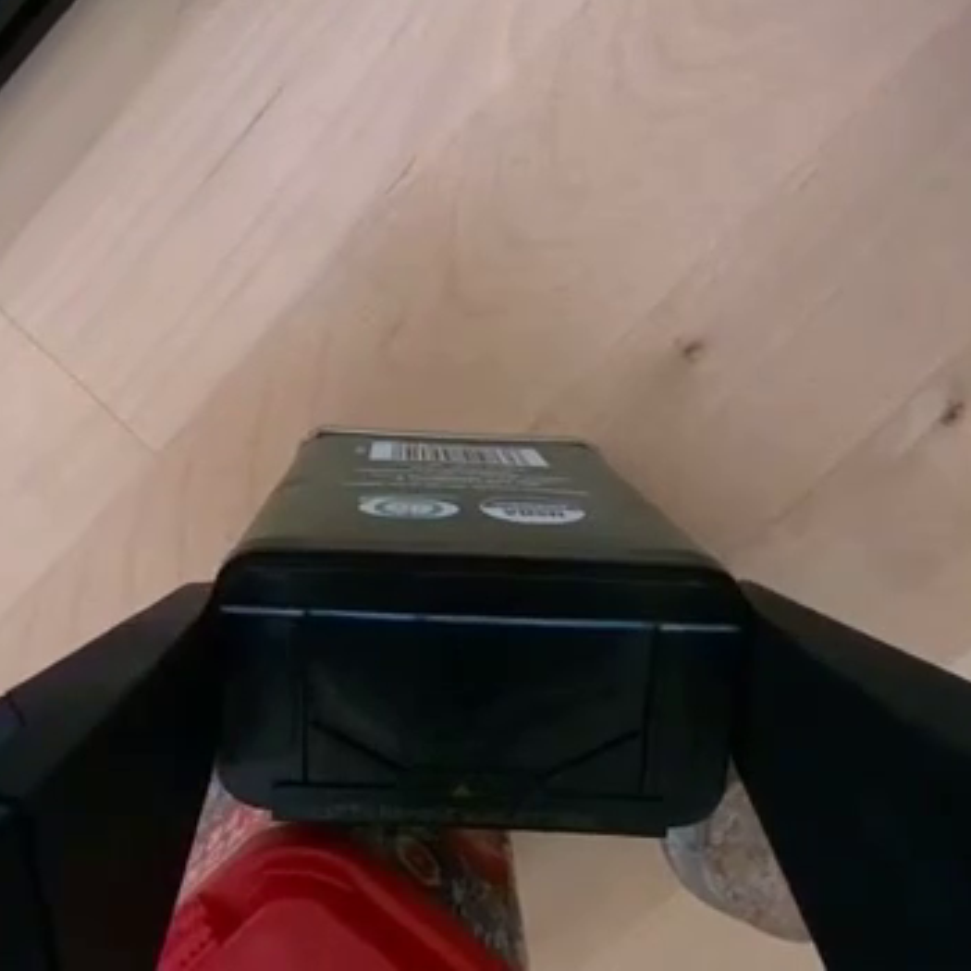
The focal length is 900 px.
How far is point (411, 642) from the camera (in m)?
0.090
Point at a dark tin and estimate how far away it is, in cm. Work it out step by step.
Location: (464, 639)
Opposite edges: (219, 624), (746, 643)
Size in the image = √((746 − 219)² + (643 − 624)²) = 527 px
True size ≈ 5.3 cm
Distance = focal length × true size ÷ size in the image = 900 × 5.3 ÷ 527 = 9.1 cm
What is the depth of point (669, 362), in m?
0.165
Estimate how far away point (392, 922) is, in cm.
10.3
